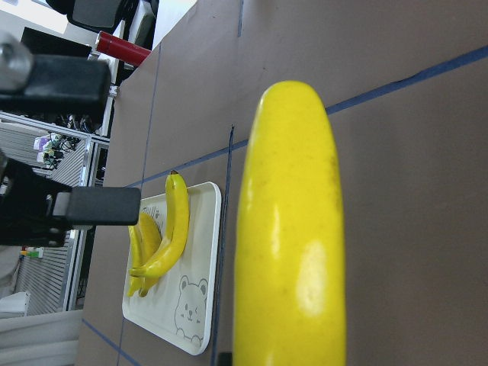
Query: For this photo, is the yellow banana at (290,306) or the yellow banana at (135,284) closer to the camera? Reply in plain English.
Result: The nearer one is the yellow banana at (290,306).
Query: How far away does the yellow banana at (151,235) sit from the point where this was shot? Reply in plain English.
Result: It's roughly 0.714 m from the lens.
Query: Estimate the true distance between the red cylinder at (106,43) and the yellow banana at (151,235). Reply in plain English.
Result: Estimated: 0.713 m.
